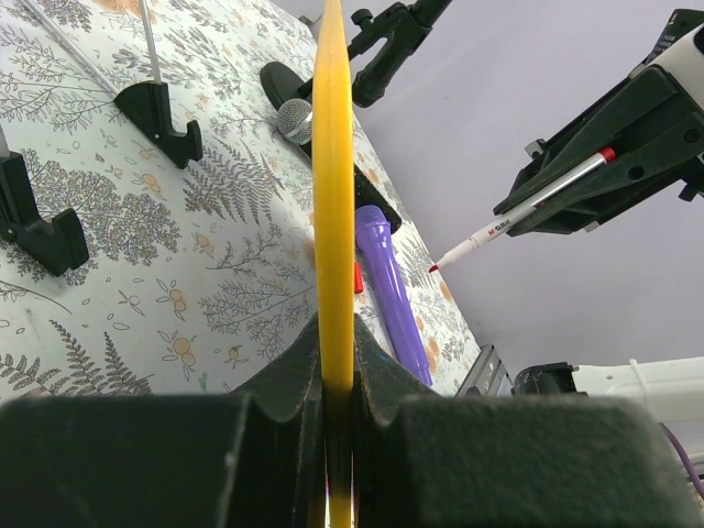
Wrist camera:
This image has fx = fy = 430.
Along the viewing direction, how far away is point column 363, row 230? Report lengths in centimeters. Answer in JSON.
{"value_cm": 53.7}
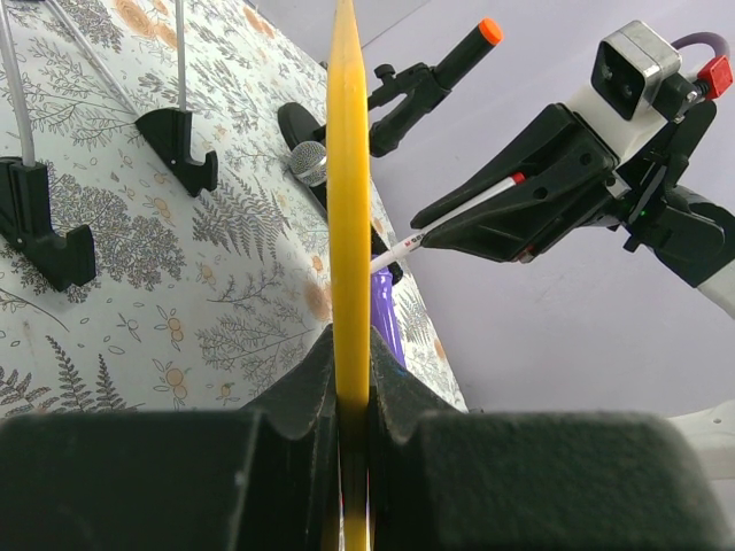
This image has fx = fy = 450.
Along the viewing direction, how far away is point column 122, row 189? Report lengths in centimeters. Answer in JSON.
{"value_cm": 30.6}
